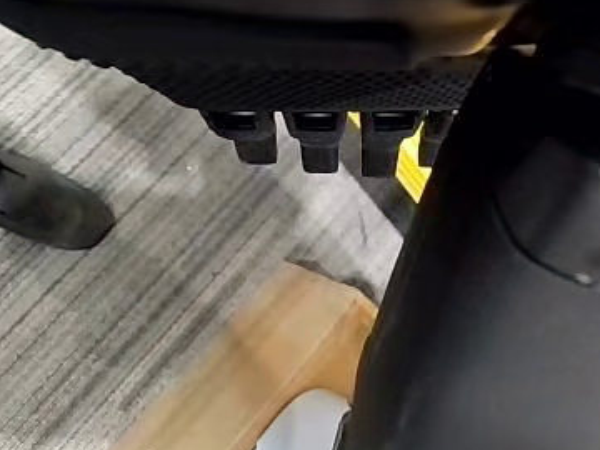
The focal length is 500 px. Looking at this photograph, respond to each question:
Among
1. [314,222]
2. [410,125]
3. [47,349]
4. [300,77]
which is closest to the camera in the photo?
[300,77]

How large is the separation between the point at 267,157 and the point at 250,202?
15.33 inches

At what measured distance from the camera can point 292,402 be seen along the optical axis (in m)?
0.410

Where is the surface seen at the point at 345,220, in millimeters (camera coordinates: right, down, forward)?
(58, -3, 627)

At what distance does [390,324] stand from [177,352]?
21.12 inches

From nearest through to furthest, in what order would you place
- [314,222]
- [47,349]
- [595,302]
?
[595,302] → [47,349] → [314,222]

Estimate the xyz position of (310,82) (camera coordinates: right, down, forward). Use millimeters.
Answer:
(2, -23, 80)

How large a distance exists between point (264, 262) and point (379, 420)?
52.8cm

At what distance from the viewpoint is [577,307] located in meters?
0.051

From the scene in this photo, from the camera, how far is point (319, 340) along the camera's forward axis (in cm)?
42.1

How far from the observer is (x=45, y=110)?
0.508 meters

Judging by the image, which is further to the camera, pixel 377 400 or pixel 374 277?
pixel 374 277

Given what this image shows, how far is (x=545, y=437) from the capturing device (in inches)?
2.34

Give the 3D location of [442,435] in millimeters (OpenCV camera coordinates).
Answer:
(18, 27, 62)

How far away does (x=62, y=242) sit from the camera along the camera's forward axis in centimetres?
50.8

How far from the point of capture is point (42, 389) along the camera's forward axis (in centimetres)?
52.7

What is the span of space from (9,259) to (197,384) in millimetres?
212

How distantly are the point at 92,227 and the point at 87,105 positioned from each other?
119 mm

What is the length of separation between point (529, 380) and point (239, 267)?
537 millimetres

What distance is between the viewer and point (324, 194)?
61.0cm

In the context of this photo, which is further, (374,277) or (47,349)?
(374,277)

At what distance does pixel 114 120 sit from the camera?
0.526m

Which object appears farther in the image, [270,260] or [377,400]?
[270,260]
